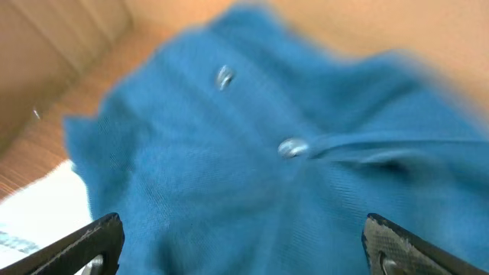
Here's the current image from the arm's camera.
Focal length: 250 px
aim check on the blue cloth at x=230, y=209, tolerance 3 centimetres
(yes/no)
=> no
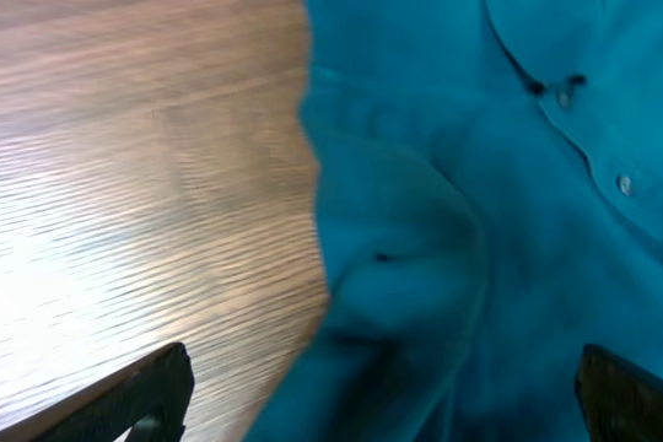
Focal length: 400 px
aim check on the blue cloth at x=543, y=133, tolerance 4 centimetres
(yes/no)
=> no
